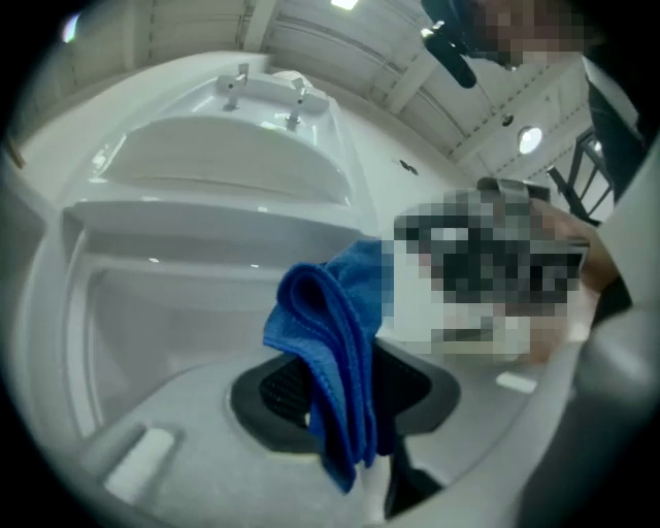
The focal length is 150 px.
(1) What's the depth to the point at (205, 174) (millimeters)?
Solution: 83 millimetres
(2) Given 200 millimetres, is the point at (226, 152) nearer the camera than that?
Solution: Yes
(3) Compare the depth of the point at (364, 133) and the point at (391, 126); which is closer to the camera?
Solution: The point at (364, 133)
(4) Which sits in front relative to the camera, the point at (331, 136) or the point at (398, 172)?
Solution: The point at (331, 136)
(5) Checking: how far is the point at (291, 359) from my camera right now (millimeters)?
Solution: 68 millimetres
